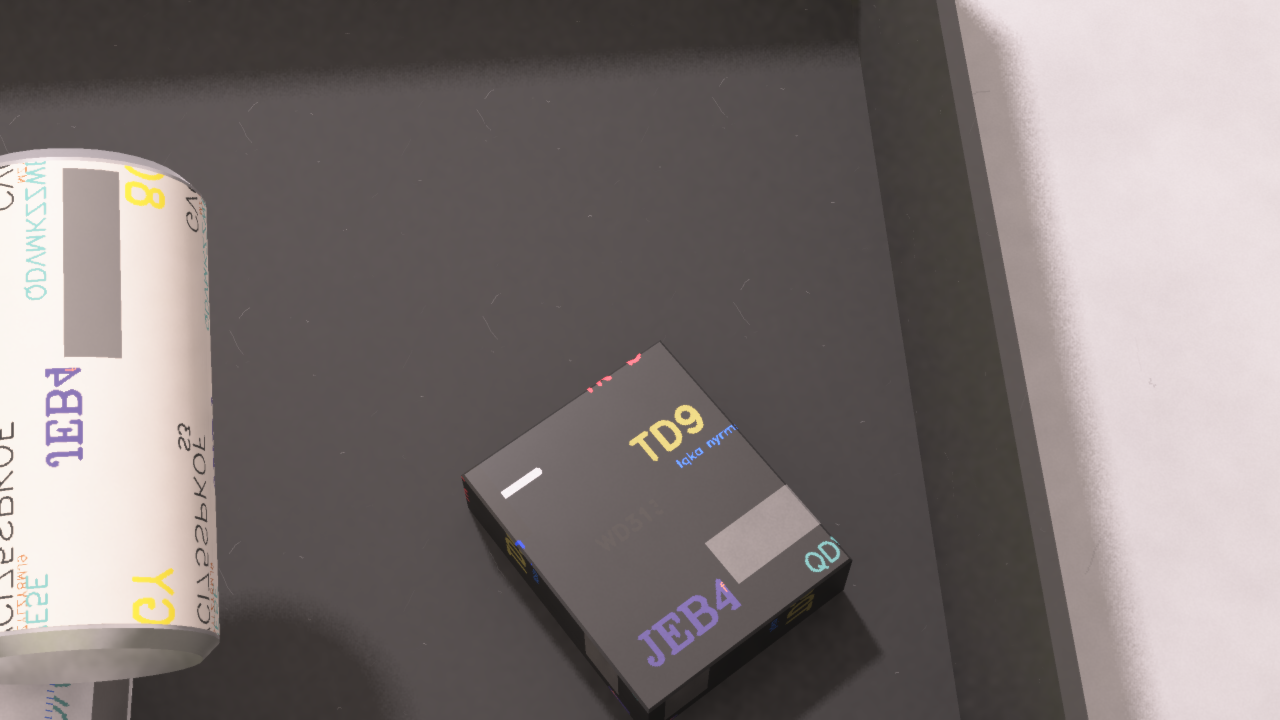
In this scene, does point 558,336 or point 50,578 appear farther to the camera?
point 558,336

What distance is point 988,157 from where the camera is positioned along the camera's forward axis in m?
0.616

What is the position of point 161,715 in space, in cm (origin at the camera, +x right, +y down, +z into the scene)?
(-14.1, 10.5, 52.2)

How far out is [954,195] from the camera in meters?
0.488

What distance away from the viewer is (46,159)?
0.425m

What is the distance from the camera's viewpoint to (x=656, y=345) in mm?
548

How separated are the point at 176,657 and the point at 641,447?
0.162 m

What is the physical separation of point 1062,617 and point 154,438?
217mm

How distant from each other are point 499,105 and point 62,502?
0.264 meters

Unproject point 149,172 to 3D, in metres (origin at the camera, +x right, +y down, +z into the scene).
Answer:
(-0.121, -0.046, 0.436)

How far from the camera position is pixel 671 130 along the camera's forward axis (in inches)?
24.31

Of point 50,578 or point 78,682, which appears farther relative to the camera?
point 78,682

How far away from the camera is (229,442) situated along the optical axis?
0.562 metres

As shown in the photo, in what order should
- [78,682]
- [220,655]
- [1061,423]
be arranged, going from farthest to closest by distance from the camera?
[1061,423] > [220,655] > [78,682]

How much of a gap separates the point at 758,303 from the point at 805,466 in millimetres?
60

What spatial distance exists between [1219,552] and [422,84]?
1.019 ft

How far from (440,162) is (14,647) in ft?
0.862

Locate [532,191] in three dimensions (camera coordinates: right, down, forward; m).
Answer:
(-0.037, -0.058, 0.606)

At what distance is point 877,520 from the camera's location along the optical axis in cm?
55.0

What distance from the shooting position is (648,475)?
0.528 metres

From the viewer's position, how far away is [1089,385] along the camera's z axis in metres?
0.575

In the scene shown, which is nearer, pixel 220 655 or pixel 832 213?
pixel 220 655

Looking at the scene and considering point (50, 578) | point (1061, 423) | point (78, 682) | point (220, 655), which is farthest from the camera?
point (1061, 423)
